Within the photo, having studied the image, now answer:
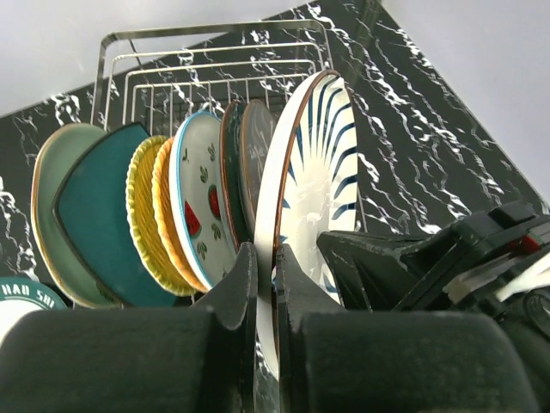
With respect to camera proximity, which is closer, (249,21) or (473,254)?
(473,254)

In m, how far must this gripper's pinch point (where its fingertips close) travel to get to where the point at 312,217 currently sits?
0.09

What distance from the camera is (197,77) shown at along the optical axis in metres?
0.57

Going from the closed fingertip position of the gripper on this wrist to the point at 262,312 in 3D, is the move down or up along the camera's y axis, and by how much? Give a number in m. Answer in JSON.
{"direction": "down", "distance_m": 0.021}

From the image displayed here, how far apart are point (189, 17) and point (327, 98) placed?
17.03 inches

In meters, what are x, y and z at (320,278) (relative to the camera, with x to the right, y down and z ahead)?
(0.032, 0.050, 0.242)

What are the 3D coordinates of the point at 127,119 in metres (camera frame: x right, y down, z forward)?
(-0.240, -0.146, 0.537)

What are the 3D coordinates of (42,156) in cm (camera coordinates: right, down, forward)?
(-20.0, -4.6, 28.3)

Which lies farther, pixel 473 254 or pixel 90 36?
pixel 90 36

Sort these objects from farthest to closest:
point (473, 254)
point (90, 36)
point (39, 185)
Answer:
point (90, 36) > point (39, 185) > point (473, 254)

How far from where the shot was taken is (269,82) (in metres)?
0.56

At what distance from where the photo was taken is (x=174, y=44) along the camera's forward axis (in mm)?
574

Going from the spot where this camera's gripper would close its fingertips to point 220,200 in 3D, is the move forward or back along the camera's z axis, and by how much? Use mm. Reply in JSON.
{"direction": "forward", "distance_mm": 124}

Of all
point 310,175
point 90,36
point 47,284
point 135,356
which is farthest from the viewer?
point 90,36

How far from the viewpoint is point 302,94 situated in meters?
0.16

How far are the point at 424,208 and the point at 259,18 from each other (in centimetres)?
44.4

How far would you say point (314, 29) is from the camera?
0.60 metres

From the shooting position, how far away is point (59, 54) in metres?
0.49

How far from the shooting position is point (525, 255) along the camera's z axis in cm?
13.1

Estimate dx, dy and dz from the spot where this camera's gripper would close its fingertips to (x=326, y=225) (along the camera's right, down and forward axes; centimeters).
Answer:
(4.0, -0.7, 10.7)

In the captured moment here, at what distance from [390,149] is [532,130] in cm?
20.4

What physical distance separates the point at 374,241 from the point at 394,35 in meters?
0.55

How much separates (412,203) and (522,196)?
170 millimetres

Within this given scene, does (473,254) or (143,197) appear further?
(143,197)

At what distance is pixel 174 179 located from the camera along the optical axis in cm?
27.4

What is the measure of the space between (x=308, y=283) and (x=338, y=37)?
0.61 meters

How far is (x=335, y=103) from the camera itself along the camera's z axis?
0.24m
